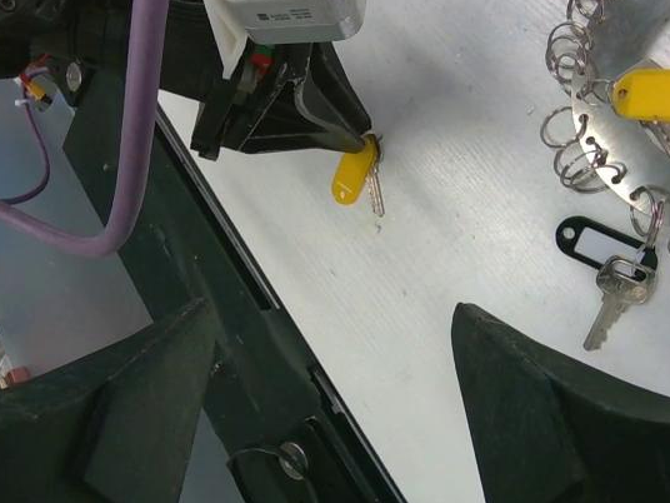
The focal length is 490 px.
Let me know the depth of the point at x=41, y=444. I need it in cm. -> approximately 6.3cm
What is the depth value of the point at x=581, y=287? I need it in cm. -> approximately 25.3cm
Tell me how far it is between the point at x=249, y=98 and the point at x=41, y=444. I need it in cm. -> approximately 18.5cm
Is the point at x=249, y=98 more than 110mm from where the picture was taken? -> yep
